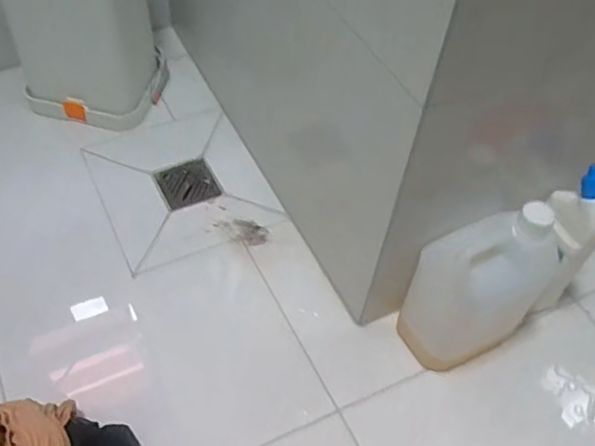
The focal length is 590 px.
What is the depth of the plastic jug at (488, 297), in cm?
74.8
